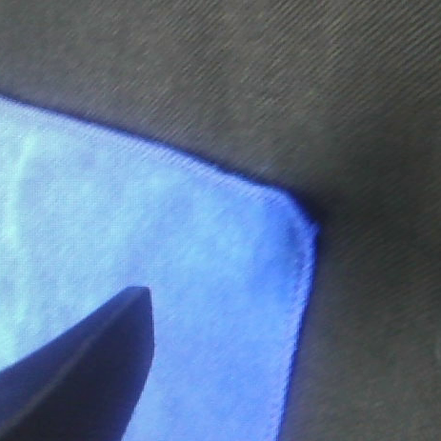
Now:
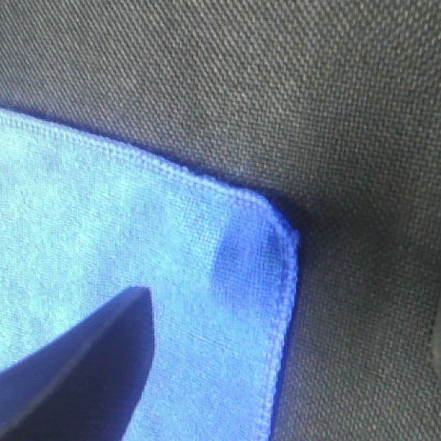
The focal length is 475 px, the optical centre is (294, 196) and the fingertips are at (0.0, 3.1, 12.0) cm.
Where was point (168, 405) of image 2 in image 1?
[187, 387]
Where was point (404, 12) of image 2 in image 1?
[414, 33]
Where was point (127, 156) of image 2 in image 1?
[158, 157]
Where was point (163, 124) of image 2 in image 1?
[192, 128]
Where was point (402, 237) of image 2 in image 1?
[410, 229]
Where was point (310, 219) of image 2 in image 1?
[326, 212]
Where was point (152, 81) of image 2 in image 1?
[184, 89]
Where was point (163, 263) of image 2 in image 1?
[189, 255]
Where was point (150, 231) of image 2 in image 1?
[178, 225]
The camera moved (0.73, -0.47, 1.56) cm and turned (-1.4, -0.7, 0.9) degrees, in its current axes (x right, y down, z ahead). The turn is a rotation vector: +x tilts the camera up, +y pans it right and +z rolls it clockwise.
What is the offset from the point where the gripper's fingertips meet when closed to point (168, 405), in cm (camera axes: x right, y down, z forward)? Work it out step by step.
Same point in image 1: (187, 387)
Lens distortion: small
With the camera's turn undone = (187, 387) rotated by (1.4, 0.7, -0.9) degrees = (197, 375)
Disparity in y = 375 - 405 = -30 px
Pixels from centre = 375 - 196 = 179 px
Depth = (focal length × move down - pixels from centre × move ahead) / disparity = (475 × (-0.47) - 179 × 1.56) / (-30) = (-223.25 - 279.24) / (-30) = -502.49 / (-30) = 16.7 cm
Right of the camera ≈ -4.4 cm
Down from the camera ≈ 7.2 cm
From the fingertips = (right, down, depth) - fingertips = (-4.4, 7.2, 16.7) - (0.0, 3.1, 12.0) = (-4.4, 4.1, 4.7) cm
Would the fingertips close on that exact spot? no
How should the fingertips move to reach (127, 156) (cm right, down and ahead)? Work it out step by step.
Same point in image 1: (158, 157)
Lens distortion: small
With the camera's turn undone = (158, 157) rotated by (1.4, 0.7, -0.9) degrees = (163, 148)
Disparity in x = 163 - 127 = 36 px
Pixels from centre = 163 - 294 = -131 px
Depth = (focal length × move right - pixels from centre × move ahead) / disparity = (475 × 0.73 - (-131) × 1.56) / 36 = (346.75 - (-204.36)) / 36 = 551.11 / 36 = 15.3 cm
Right of the camera = (x - centre x) × depth / focal length = (127 - 294) × 15.3 / 475 = -5.4 cm
Down from the camera = (y - centre y) × depth / focal length = (156 - 196) × 15.3 / 475 = -1.3 cm
From the fingertips = (right, down, depth) - fingertips = (-5.4, -1.3, 15.3) - (0.0, 3.1, 12.0) = (-5.4, -4.4, 3.3) cm
Would the fingertips close on that exact spot? no
